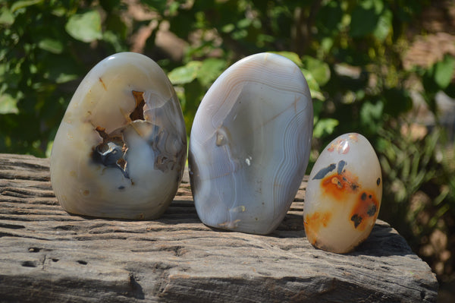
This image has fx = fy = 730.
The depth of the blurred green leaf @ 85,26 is 32.9 in.
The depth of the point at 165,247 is 24.8 in.
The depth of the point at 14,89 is 35.3 in.
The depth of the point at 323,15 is 39.9 in.
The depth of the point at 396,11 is 39.2 in.
